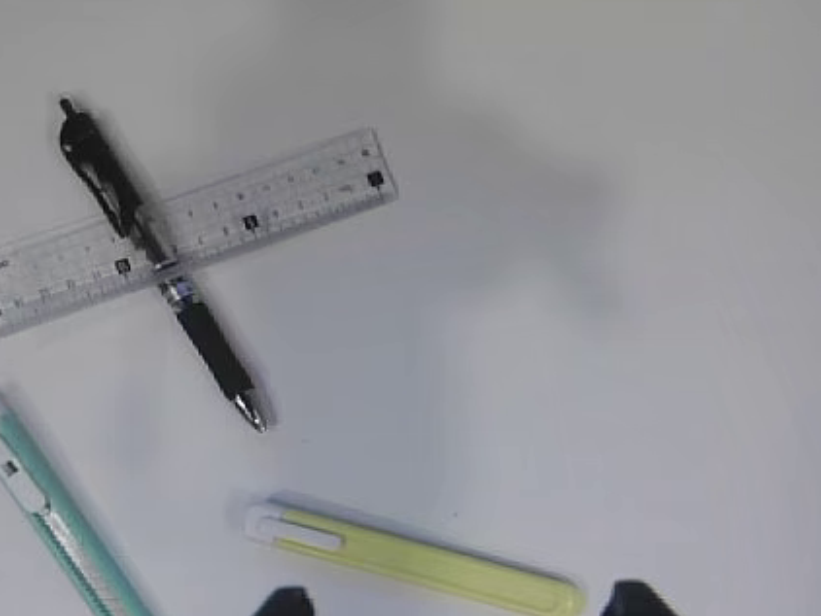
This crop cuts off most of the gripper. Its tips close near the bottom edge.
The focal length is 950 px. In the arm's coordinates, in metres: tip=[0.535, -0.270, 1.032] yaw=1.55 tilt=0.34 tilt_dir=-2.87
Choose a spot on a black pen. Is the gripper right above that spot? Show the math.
Black pen: pixel (162, 261)
Spot straight below the gripper: (504, 417)
Error right in the image: about -0.129 m
Error up in the image: about 0.057 m
Image right, in the arm's axes = (cos(yaw), sin(yaw)) = (cos(1.55), sin(1.55)) = (0.021, 1.000)
Image up, in the arm's axes = (-sin(yaw), cos(yaw)) = (-1.000, 0.021)
Move = error right * image right + error up * image up = -0.129 * (0.021, 1.000) + 0.057 * (-1.000, 0.021) = (-0.060, -0.128) m
Target = tip + move = (0.535, -0.270) + (-0.060, -0.128) = (0.475, -0.398) m
Length of the move = sqrt((-0.060)^2 + (-0.128)^2) = 0.141 m
Lined up (within 0.02 m)? 0.141 >= 0.02, so no
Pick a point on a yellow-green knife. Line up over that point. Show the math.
Yellow-green knife: pixel (415, 560)
Spot straight below the gripper: (504, 417)
Error right in the image: about -0.033 m
Error up in the image: about -0.053 m
Image right, in the arm's axes = (cos(yaw), sin(yaw)) = (cos(1.55), sin(1.55)) = (0.021, 1.000)
Image up, in the arm's axes = (-sin(yaw), cos(yaw)) = (-1.000, 0.021)
Move = error right * image right + error up * image up = -0.033 * (0.021, 1.000) + (-0.053) * (-1.000, 0.021) = (0.052, -0.034) m
Target = tip + move = (0.535, -0.270) + (0.052, -0.034) = (0.587, -0.304) m
Length of the move = sqrt(0.052^2 + (-0.034)^2) = 0.062 m
Lined up already (within 0.02 m)? 0.062 >= 0.02, so no
